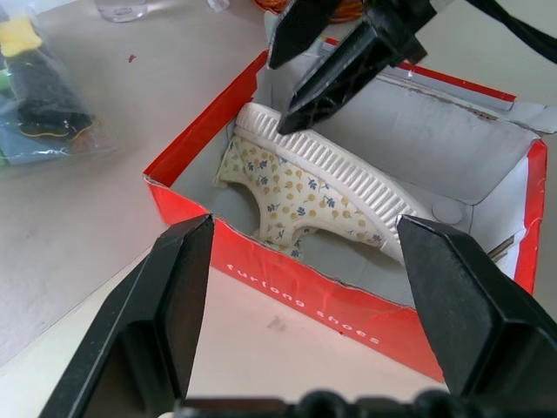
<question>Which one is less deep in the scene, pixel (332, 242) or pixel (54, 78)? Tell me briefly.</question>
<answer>Of pixel (332, 242) and pixel (54, 78), the shallower in depth is pixel (332, 242).</answer>
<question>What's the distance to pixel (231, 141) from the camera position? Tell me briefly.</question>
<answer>Pixel (231, 141) lies at roughly 244 mm from the camera.</answer>
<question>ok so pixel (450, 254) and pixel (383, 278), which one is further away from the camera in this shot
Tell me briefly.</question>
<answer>Given pixel (450, 254) and pixel (383, 278), the farther one from the lens is pixel (383, 278).</answer>
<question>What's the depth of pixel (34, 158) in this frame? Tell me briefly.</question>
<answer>From the lens, pixel (34, 158) is about 276 mm away.</answer>
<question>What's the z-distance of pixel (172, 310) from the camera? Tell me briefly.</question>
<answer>The depth of pixel (172, 310) is 66 mm.</answer>
